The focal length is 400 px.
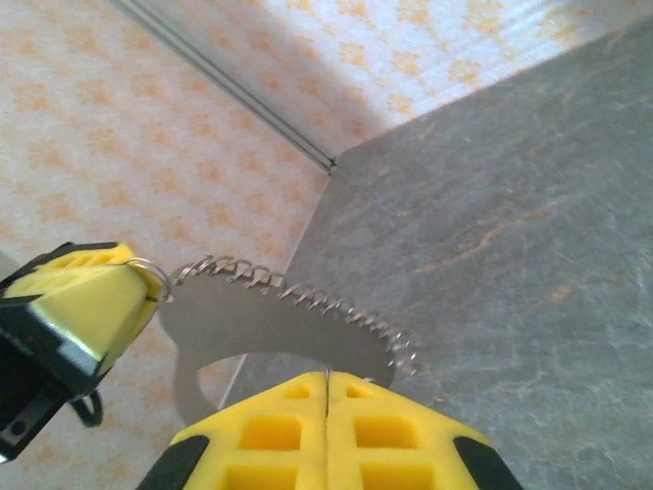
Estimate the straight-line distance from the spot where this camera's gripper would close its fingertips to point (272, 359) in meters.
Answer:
0.607

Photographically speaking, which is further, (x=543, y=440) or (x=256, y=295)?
(x=543, y=440)

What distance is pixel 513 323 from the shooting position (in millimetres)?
370

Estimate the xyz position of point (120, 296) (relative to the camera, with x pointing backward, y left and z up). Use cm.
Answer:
(-16.5, 8.7, -2.3)

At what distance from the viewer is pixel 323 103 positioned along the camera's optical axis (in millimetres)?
814

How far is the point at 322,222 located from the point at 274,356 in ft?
0.909

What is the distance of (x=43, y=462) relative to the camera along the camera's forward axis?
64.7 centimetres

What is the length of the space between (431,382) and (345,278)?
252 millimetres

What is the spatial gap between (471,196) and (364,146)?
1.233 feet

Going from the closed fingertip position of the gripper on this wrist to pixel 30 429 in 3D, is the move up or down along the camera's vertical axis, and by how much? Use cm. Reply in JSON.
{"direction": "down", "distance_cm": 5.3}

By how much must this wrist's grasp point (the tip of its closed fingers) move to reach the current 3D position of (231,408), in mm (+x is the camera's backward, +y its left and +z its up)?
(20, 19, 4)

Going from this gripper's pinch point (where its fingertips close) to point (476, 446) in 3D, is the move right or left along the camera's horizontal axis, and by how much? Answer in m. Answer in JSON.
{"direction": "right", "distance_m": 0.022}

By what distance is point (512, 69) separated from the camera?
57.1cm

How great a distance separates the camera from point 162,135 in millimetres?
784

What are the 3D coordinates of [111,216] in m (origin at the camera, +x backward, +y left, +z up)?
(-0.725, 0.401, 0.045)

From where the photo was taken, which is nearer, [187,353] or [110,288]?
[110,288]

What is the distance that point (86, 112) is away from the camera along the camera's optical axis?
71.2 cm

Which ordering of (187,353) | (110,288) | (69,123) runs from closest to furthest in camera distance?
1. (110,288)
2. (187,353)
3. (69,123)

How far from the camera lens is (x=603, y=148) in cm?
39.3

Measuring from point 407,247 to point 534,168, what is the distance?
0.184 metres

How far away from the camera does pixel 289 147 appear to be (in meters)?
0.939

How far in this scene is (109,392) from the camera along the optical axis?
2.311 feet

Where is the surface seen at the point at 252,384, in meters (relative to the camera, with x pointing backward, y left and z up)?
(-0.678, 0.133, -0.243)

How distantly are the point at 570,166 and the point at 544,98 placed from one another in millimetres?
133

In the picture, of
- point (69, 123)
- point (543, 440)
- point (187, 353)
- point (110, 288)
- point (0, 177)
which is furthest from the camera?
point (69, 123)

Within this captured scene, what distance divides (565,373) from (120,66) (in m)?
0.848

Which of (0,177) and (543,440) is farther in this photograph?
(0,177)
